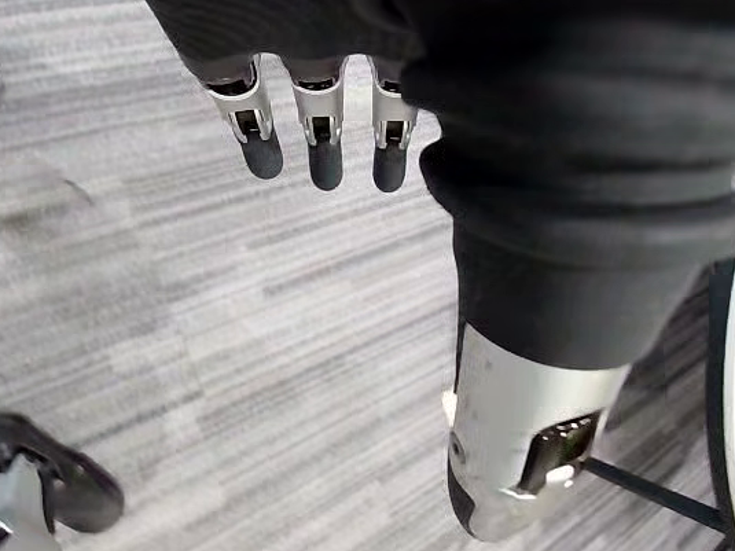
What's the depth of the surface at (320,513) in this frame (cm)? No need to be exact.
63 cm
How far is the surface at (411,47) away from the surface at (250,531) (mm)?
670 mm
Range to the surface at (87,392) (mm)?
498 mm
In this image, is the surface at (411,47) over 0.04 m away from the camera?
Yes
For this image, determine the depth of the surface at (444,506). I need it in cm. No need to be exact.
73 cm
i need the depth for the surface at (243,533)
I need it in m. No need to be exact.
0.58 m
